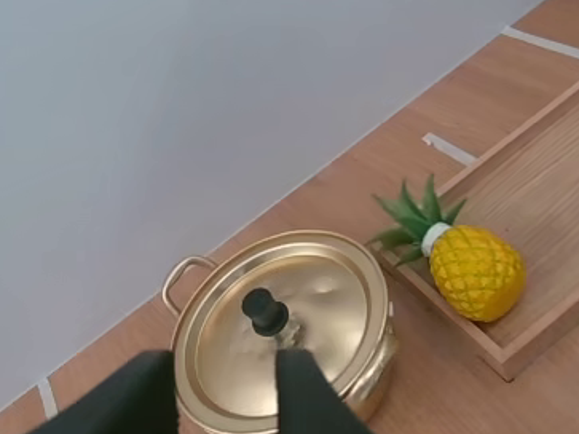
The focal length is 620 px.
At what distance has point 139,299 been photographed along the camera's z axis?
621 millimetres

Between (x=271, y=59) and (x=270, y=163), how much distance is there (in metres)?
0.105

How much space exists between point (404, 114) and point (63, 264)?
14.69 inches

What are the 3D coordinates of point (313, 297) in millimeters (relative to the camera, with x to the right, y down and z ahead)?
(17, 57, 439)

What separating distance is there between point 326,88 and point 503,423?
1.146 feet

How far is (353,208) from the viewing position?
59.2 centimetres

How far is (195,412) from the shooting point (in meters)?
0.414

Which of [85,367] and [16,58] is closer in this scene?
[16,58]

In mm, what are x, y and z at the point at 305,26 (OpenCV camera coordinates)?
(14, -173, 565)

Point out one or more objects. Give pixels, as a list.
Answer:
- pot [281, 342]

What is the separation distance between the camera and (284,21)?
21.74 inches

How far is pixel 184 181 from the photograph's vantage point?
1.903 ft

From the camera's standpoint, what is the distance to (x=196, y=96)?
1.791 ft

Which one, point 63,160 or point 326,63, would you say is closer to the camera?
point 63,160

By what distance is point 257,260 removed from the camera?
48.9 cm

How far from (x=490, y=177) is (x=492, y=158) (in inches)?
0.65

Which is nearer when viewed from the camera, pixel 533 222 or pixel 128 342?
pixel 533 222

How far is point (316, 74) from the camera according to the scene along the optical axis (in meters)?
0.595
